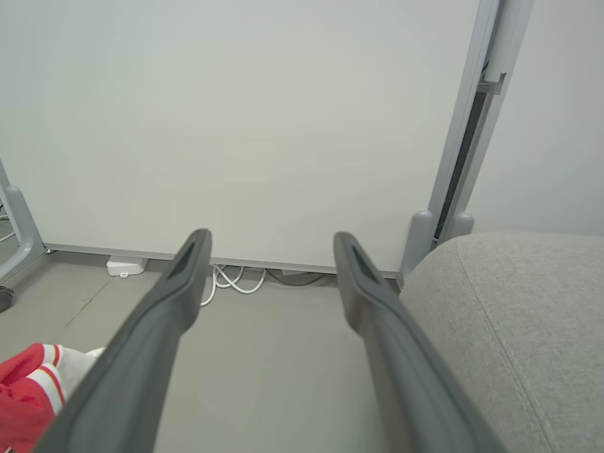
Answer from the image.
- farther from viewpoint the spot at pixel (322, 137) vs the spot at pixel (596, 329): spot at pixel (322, 137)
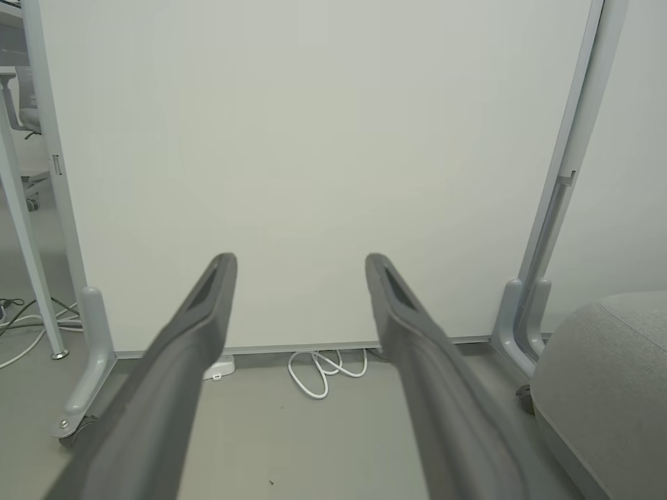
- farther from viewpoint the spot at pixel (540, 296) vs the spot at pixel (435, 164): spot at pixel (540, 296)
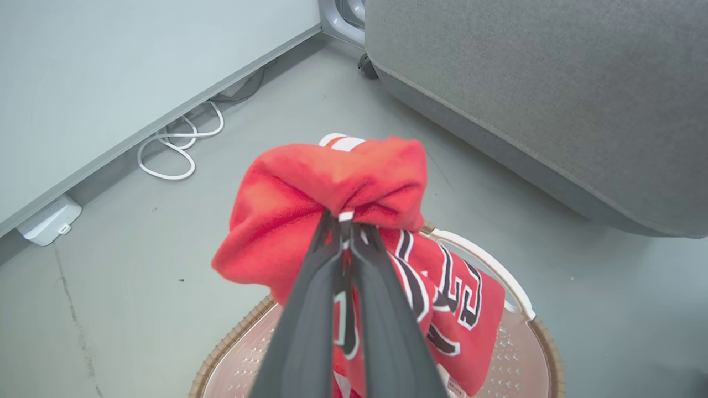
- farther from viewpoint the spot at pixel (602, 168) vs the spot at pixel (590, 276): spot at pixel (590, 276)
